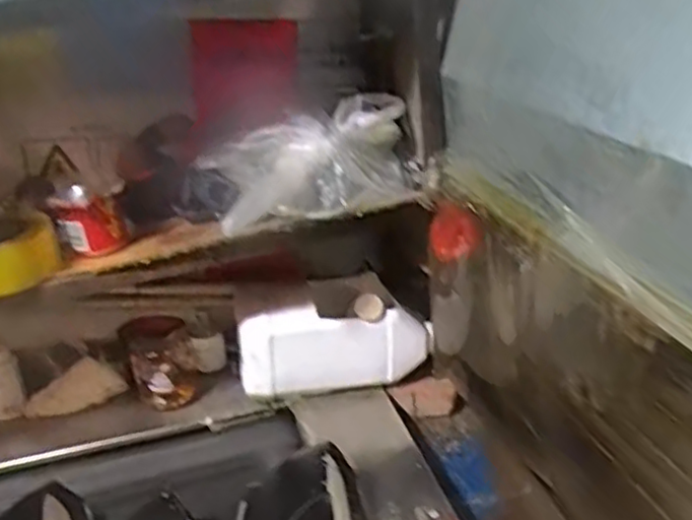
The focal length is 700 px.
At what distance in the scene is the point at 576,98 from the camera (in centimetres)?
59.4

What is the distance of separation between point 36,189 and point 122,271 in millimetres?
262

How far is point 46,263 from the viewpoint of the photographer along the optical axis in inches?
32.32

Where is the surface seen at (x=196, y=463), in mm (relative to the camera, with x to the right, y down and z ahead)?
(-204, 277, 957)

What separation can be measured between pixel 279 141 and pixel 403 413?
1.346 feet

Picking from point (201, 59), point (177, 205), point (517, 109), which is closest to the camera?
point (517, 109)

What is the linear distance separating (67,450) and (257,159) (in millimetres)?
452

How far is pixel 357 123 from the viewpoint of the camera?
0.919 meters

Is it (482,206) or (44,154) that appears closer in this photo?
(482,206)

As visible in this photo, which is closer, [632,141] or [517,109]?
[632,141]

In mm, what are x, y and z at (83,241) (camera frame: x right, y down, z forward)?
(-317, -23, 849)

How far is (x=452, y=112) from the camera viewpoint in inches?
33.25

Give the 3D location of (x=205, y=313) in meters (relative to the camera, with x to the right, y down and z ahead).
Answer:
(-0.215, 0.081, 1.074)

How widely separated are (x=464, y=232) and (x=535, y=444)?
11.07 inches

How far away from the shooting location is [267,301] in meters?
1.088

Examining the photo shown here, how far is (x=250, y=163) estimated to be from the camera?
91.6 cm

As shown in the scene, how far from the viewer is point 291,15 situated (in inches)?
41.64

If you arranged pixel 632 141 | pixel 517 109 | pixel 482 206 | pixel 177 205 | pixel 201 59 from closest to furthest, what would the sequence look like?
pixel 632 141 → pixel 517 109 → pixel 482 206 → pixel 177 205 → pixel 201 59

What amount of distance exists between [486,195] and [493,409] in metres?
0.337

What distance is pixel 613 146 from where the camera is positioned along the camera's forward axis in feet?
1.829

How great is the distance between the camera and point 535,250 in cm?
72.0

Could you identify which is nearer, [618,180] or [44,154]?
[618,180]

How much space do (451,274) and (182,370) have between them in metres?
0.418
